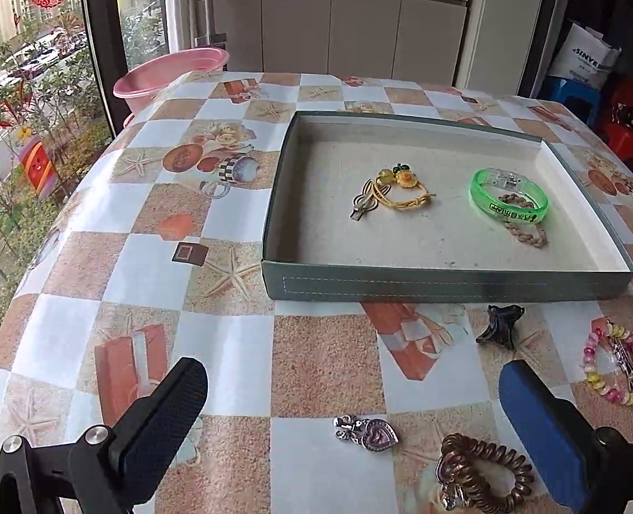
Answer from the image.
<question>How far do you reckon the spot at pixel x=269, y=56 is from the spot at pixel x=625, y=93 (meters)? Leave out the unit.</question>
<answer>1.79</answer>
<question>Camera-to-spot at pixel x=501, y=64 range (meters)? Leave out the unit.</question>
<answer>1.18</answer>
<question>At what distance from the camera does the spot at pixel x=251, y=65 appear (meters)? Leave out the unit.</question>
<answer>1.40</answer>
